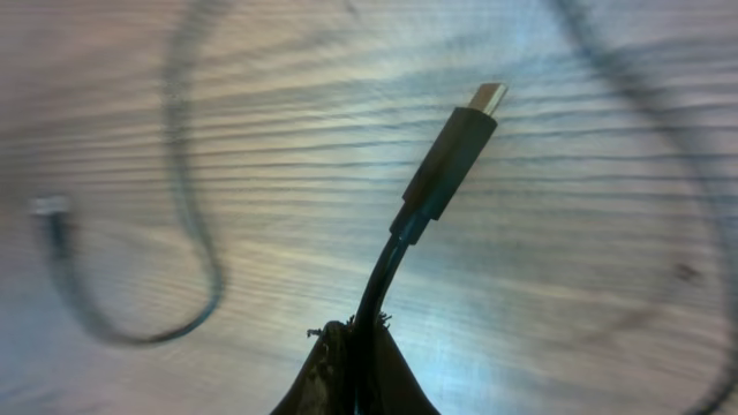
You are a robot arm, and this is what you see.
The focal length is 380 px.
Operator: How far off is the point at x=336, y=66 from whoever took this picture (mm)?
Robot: 189 millimetres
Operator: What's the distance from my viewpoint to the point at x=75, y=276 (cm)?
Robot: 27.4 centimetres
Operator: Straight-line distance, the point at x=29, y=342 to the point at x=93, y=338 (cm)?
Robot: 7.2 centimetres
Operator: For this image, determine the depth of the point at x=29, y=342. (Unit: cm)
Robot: 30.7 centimetres
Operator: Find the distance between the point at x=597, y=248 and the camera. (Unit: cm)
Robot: 18.0 centimetres
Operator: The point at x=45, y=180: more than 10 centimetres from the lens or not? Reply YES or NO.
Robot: YES
